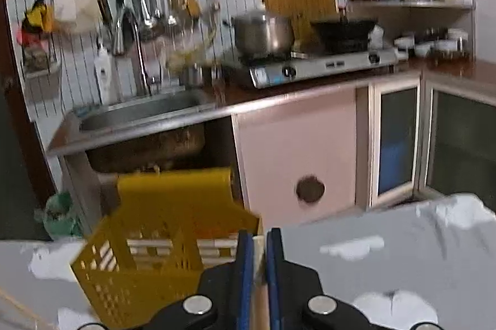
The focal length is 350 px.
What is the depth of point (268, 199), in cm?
133.8
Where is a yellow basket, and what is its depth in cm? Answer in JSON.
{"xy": [173, 224], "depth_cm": 29.6}
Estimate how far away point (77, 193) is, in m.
0.995
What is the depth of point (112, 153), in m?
1.059
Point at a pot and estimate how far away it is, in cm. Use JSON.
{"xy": [263, 35], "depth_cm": 125.6}
